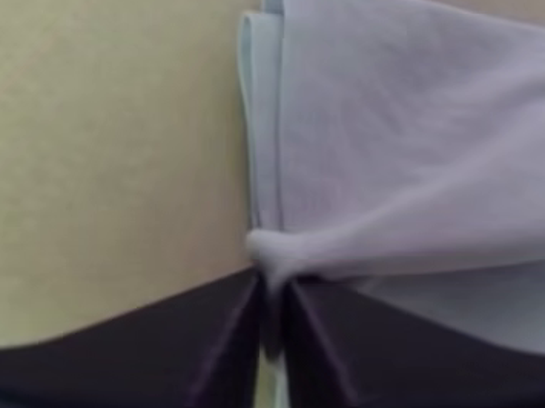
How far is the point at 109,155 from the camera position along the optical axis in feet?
0.475

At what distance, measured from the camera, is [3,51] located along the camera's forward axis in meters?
0.144

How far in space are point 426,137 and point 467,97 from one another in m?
0.027

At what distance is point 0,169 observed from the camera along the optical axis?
0.442ft

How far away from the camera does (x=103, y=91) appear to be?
15.0cm

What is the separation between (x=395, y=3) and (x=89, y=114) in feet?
0.355

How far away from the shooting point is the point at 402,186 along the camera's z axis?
156mm

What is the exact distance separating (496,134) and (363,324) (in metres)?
0.133

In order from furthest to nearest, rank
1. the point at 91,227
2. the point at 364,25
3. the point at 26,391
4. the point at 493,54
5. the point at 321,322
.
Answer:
the point at 493,54
the point at 364,25
the point at 91,227
the point at 321,322
the point at 26,391

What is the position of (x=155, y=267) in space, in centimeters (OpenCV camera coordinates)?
(-3.1, 1.8, 14.0)

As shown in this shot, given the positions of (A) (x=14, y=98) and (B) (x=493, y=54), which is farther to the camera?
(B) (x=493, y=54)

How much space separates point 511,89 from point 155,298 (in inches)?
5.79

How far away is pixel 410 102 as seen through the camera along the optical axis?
0.165 meters

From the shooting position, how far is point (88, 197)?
0.140 meters

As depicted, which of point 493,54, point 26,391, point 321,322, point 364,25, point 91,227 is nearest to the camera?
point 26,391

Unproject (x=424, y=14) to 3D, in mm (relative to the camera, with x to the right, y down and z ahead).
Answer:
(54, -66, 174)

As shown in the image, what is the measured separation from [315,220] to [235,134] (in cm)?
3.6

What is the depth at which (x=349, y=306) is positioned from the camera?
81 millimetres

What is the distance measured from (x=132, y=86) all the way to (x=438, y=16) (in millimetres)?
109

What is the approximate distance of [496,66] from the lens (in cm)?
18.5

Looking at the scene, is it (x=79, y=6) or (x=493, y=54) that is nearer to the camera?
(x=79, y=6)

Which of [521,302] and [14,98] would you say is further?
[521,302]

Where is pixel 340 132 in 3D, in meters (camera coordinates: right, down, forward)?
(0.020, -0.021, 0.155)
